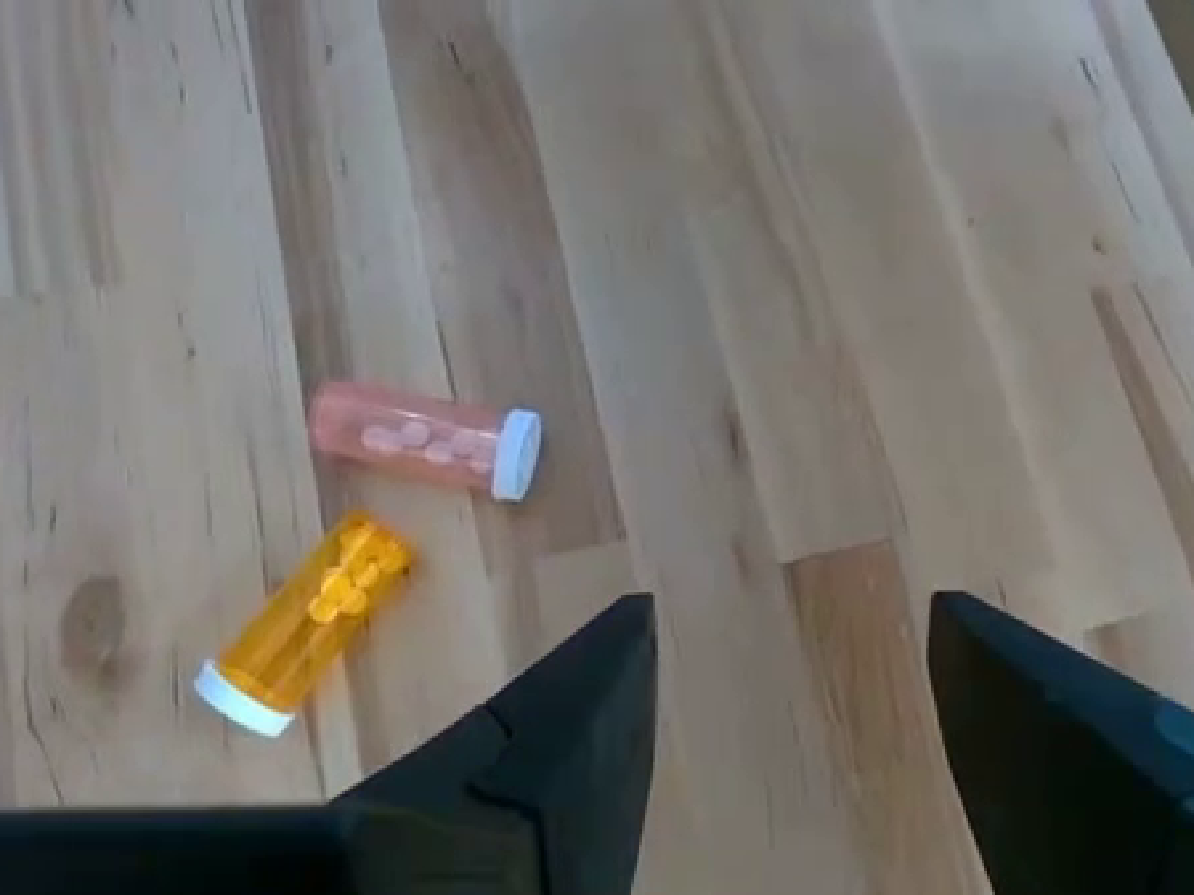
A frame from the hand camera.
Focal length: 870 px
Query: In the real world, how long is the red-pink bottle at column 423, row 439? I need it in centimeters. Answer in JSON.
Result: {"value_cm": 7.0}
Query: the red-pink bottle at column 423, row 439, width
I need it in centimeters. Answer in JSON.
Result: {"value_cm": 2.3}
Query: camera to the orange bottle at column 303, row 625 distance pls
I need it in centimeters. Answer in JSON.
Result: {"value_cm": 23.6}
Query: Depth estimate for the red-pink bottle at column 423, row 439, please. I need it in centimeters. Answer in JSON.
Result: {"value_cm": 25.8}
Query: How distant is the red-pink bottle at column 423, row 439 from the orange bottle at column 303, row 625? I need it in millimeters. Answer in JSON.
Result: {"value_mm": 62}
